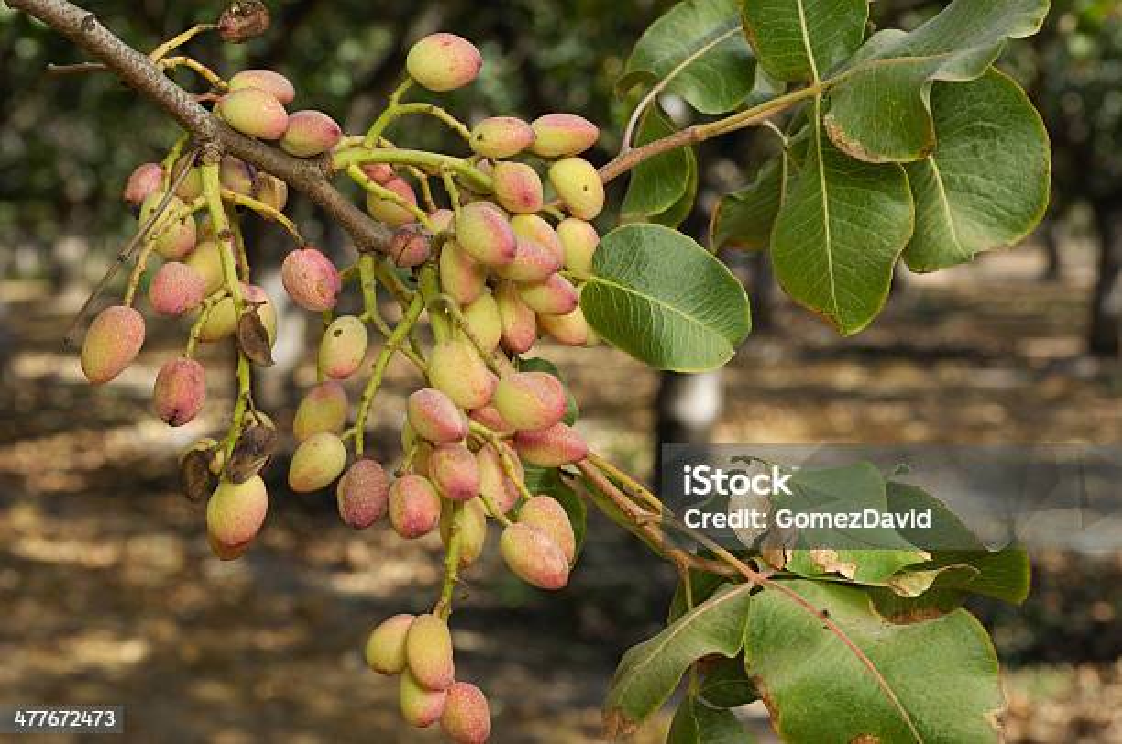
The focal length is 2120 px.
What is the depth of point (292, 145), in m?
0.599
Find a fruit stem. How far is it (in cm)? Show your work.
Pixel: (380, 371)
Edge pixels: (354, 455), (417, 295)
Apparent span = √((417 - 354)² + (455 - 295)²) = 172 px
Physical span ≈ 4.6 cm
Distance from the camera = focal length × physical span / apparent span = 2120 × 4.6 / 172 = 56.7 cm
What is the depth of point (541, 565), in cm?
59.7
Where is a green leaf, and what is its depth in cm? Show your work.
Pixel: (842, 235)
Edge pixels: (816, 107), (838, 330)
Apparent span = √((838 - 816)² + (330 - 107)²) = 224 px
Physical span ≈ 6.9 cm
Distance from the camera = focal length × physical span / apparent span = 2120 × 6.9 / 224 = 65.3 cm
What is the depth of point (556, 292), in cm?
60.5
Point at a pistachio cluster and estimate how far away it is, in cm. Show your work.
Pixel: (435, 270)
Edge pixels: (275, 72), (484, 737)
Apparent span = √((484 - 275)² + (737 - 72)²) = 697 px
Physical span ≈ 19.7 cm
Distance from the camera = focal length × physical span / apparent span = 2120 × 19.7 / 697 = 59.9 cm
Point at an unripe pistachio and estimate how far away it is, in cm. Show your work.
Pixel: (429, 653)
Edge pixels: (424, 614), (437, 688)
Apparent span = √((437 - 424)² + (688 - 614)²) = 75 px
Physical span ≈ 2.1 cm
Distance from the camera = focal length × physical span / apparent span = 2120 × 2.1 / 75 = 59.4 cm
